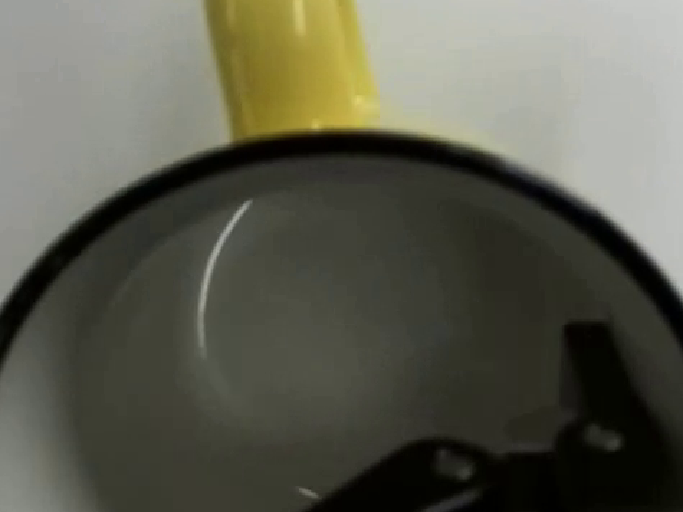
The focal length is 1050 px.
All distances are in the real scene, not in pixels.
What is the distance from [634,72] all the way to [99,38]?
10.4cm

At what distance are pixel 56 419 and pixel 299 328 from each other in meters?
0.048

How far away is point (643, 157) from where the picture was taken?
0.216m

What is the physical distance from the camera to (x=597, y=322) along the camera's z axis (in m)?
0.162

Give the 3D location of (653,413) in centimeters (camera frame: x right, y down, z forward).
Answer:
(4.6, 2.3, 15.0)

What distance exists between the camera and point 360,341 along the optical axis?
0.645 ft

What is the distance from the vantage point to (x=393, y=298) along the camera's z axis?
0.195 m

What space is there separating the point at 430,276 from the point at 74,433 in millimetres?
66

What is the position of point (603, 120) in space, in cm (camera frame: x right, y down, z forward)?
(5.4, -2.8, 21.2)

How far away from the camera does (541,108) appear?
21.1 centimetres

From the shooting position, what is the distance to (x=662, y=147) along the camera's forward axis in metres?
0.215

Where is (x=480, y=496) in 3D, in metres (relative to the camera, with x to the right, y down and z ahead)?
(0.016, 0.027, 0.116)

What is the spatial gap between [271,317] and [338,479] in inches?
1.28

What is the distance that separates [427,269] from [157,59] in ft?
0.208

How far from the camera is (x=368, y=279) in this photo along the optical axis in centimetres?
19.5

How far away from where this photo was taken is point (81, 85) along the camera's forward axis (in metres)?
0.200

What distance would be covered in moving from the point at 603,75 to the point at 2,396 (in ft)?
0.420

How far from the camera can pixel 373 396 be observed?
0.645ft
